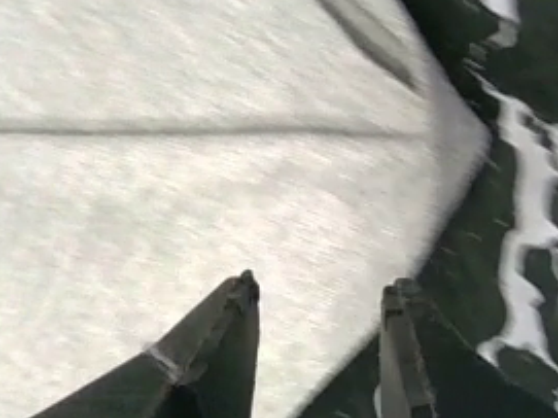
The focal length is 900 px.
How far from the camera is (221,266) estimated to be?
0.253 m

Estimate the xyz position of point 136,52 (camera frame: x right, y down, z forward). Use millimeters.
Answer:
(-38, -43, 248)

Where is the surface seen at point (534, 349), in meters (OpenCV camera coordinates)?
(0.061, 0.034, 0.210)

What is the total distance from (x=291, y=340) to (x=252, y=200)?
39 mm

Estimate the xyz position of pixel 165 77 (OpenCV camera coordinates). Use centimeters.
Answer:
(-3.0, -3.6, 24.4)

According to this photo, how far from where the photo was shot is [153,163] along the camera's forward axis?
0.257 m

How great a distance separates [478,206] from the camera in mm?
204

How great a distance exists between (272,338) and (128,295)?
0.210 feet

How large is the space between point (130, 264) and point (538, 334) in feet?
0.424

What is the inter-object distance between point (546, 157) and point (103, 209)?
14.2 cm

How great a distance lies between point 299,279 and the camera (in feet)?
0.759

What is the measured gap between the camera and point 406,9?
19.5 centimetres

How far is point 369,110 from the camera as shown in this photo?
0.206 meters

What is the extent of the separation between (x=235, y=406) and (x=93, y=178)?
0.144 m

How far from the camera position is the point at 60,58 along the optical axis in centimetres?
26.8

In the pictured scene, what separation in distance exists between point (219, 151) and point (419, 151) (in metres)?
0.060

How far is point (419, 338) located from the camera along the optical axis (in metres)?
0.111

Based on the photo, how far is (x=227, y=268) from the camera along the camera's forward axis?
0.251 meters
